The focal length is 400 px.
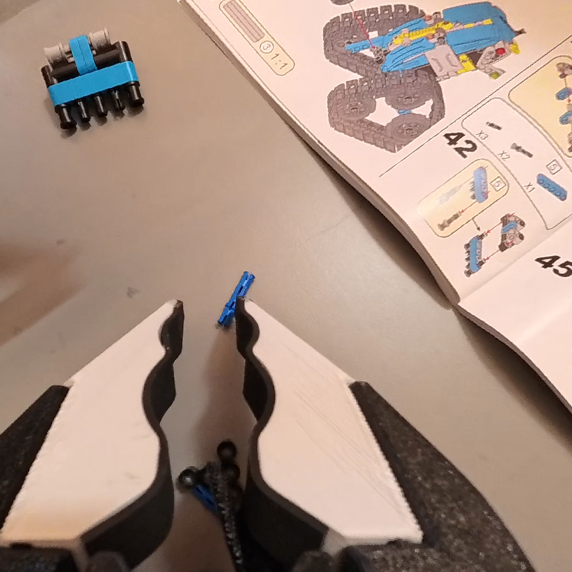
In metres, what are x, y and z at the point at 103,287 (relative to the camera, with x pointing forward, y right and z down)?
(0.164, -0.079, 0.000)

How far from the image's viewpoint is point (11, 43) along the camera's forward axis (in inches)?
7.56

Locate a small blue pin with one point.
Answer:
(238, 293)

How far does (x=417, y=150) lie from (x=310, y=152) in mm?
42

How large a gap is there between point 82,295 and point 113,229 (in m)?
0.032

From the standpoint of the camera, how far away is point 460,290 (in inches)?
6.64

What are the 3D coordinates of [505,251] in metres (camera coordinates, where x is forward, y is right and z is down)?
(0.174, 0.080, -0.011)

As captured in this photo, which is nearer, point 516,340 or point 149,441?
point 149,441

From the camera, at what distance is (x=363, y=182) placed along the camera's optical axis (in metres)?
0.175

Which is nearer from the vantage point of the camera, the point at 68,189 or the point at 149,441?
the point at 149,441

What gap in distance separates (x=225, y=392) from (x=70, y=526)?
0.102 meters

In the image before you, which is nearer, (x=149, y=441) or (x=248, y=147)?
(x=149, y=441)

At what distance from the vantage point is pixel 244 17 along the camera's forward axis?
0.201 metres

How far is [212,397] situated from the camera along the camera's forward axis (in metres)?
0.155

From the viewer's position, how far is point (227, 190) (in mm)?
180

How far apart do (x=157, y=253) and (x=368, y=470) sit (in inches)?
5.07

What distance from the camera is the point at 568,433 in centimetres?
16.4

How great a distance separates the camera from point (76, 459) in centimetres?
6.6
